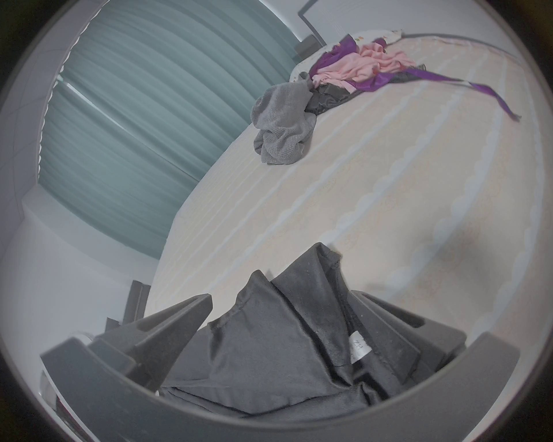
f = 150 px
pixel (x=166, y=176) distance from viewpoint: 136.0 centimeters.
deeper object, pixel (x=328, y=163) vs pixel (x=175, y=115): Pixel (x=175, y=115).
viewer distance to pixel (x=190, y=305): 6.8 centimeters.
